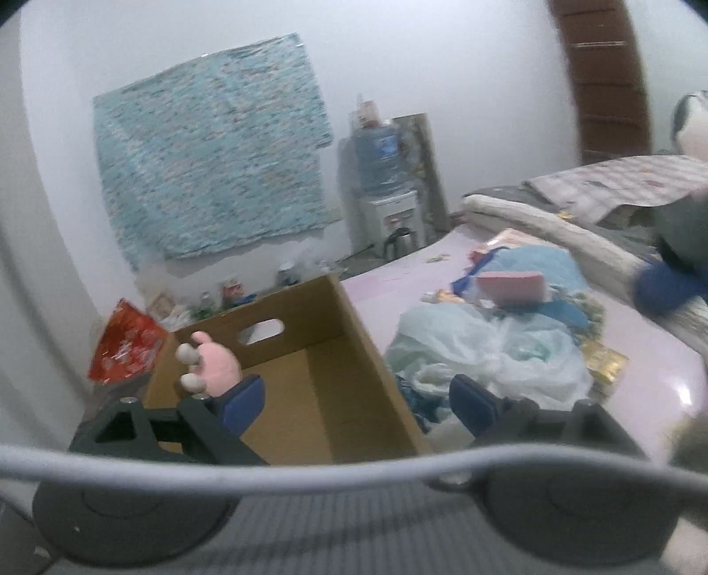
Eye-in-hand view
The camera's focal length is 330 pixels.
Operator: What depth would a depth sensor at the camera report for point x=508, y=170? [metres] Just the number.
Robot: 2.13
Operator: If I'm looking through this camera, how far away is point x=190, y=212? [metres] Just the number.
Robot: 1.69
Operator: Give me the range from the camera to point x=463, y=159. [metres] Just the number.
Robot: 2.00
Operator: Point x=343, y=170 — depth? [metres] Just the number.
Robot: 1.84
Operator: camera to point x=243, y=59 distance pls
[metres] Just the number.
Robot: 1.42
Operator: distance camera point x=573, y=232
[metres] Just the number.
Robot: 0.49
